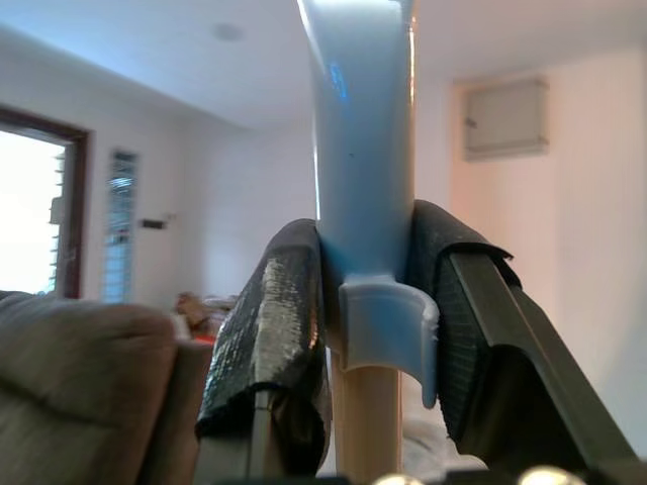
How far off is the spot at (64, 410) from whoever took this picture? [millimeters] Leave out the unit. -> 849
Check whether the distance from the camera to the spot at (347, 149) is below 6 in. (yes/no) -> yes
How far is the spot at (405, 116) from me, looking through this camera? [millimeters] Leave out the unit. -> 78
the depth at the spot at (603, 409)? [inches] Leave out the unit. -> 2.9
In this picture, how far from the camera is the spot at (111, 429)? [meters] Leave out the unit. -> 0.830
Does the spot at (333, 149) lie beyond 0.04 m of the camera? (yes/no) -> yes
